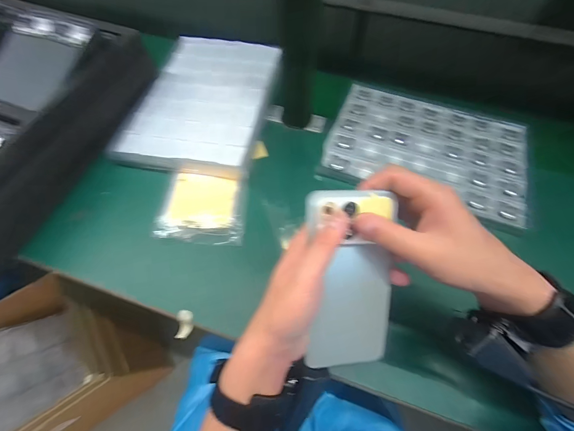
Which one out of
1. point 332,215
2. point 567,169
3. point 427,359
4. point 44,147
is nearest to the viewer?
point 332,215

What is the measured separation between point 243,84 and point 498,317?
0.483 meters

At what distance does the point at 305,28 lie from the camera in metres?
0.338

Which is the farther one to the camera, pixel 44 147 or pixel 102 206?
pixel 102 206

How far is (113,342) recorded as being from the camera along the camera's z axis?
0.691m

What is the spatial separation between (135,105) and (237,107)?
176 millimetres

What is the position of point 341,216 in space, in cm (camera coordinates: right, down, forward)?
(4.2, 0.0, 20.7)

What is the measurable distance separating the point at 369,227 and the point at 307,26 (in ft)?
0.920

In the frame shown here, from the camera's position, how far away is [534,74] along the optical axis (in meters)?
0.596

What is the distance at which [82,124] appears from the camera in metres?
0.398

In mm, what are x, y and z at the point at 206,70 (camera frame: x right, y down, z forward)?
(-153, -276, 516)

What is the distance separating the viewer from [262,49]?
0.528m

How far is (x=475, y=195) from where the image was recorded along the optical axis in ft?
1.333

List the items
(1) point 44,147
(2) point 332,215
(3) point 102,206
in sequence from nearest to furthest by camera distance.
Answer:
1. (2) point 332,215
2. (1) point 44,147
3. (3) point 102,206

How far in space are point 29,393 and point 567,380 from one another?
3.194ft

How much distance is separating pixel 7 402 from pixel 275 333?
2.678 ft

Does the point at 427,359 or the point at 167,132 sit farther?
the point at 167,132

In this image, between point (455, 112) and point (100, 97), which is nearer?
point (100, 97)

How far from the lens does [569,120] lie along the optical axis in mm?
562

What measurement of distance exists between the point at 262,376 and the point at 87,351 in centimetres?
63.3

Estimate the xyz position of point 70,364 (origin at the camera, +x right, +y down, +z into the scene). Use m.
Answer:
(-0.564, 0.386, 0.703)

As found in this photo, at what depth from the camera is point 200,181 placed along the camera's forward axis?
41.4 cm

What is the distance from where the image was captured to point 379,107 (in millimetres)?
496
